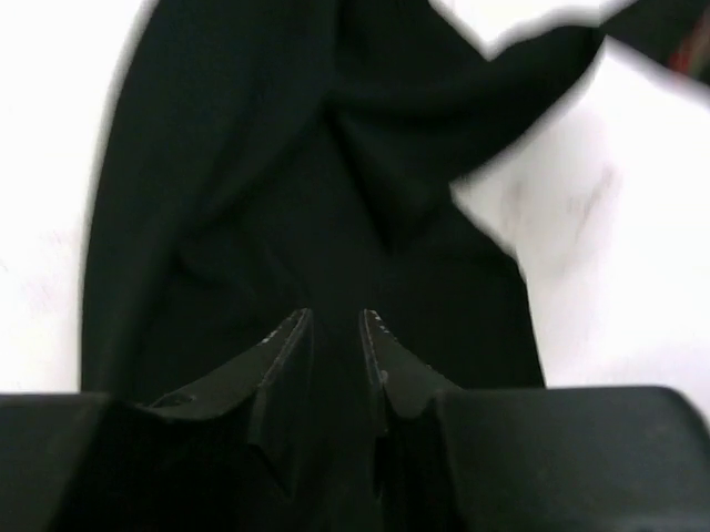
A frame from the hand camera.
Operator: Quick one: depth of the point at (538,375)? A rough figure will do.
Robot: around 23cm
Operator: Distance between the point at (342,333) and the point at (689,79) please
A rough figure will do.
Robot: around 16cm
Operator: Work out which of the point at (342,333) and the point at (689,79) is closer to the camera.
Robot: the point at (689,79)
